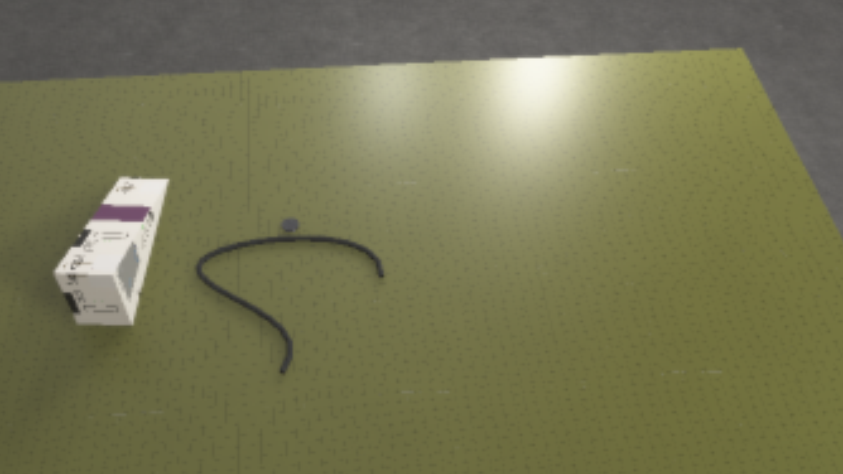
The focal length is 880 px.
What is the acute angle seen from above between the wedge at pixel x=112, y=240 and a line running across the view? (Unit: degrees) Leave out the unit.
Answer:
90
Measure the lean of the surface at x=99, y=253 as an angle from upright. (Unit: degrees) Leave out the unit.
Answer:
67
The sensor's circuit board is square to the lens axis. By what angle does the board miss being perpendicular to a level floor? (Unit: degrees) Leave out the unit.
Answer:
51
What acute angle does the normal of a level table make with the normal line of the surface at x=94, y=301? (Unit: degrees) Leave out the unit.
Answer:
90
